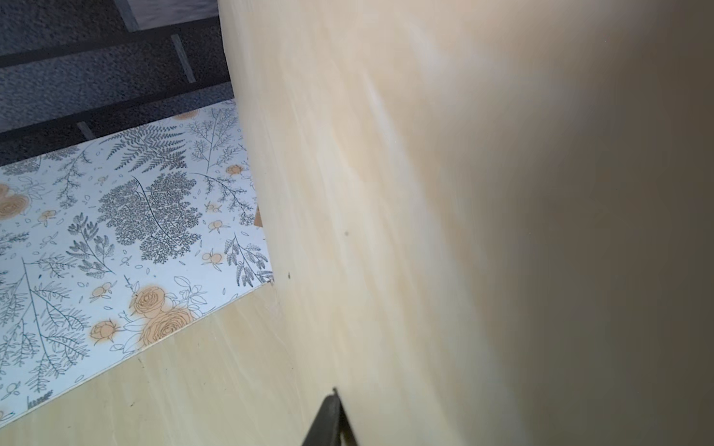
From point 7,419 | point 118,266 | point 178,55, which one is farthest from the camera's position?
point 178,55

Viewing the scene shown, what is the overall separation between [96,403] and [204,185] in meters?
0.245

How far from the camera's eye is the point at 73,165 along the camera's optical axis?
0.475 m

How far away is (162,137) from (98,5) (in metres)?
0.173

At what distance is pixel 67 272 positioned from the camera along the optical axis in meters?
0.359

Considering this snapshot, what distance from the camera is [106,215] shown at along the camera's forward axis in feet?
1.344

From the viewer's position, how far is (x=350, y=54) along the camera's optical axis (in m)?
0.058

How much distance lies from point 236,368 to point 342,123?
0.885 feet

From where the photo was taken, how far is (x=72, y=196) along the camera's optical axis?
434mm

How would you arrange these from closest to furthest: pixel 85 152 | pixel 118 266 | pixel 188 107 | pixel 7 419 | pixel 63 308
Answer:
1. pixel 7 419
2. pixel 63 308
3. pixel 118 266
4. pixel 85 152
5. pixel 188 107

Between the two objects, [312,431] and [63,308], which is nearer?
[312,431]

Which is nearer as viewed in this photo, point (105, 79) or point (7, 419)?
point (7, 419)

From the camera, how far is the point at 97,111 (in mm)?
546

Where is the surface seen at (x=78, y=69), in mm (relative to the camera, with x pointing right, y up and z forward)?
(-398, 205, 505)

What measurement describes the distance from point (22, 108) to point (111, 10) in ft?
0.588

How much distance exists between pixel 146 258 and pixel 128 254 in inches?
0.88

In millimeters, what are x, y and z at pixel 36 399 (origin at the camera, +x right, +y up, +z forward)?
(-255, -132, 281)

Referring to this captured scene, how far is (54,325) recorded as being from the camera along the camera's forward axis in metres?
0.321

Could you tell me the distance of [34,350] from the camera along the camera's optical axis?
0.306m

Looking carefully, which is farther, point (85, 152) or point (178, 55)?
point (178, 55)

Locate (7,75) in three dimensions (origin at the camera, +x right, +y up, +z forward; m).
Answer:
(-0.458, 0.181, 0.472)

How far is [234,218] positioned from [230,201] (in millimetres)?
29

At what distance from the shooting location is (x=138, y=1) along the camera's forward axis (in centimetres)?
49.5
